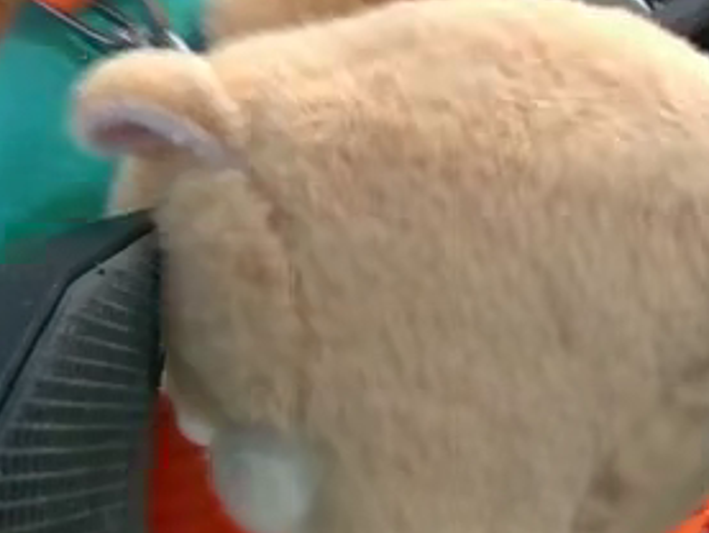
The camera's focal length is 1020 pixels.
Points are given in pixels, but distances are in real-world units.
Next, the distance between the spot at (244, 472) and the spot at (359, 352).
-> 0.016 m
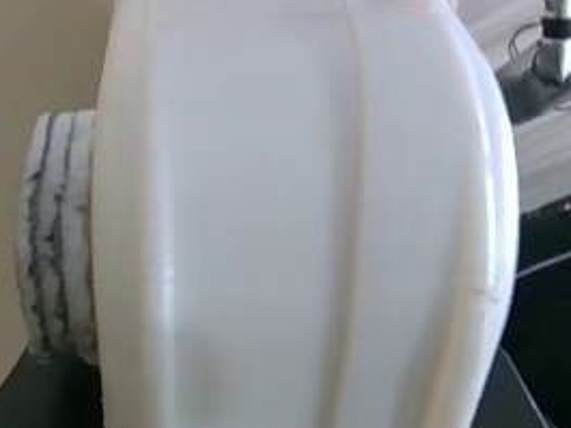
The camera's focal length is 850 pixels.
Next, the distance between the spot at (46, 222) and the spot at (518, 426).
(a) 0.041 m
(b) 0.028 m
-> a
